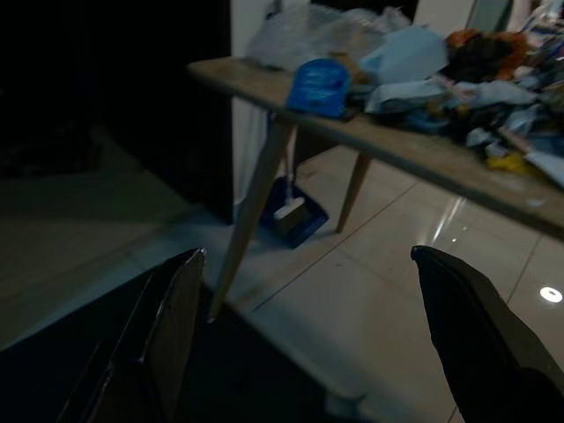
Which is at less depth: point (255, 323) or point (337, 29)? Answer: point (337, 29)
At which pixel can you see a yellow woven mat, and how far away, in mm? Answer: No yellow woven mat visible
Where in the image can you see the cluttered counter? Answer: (422, 154)
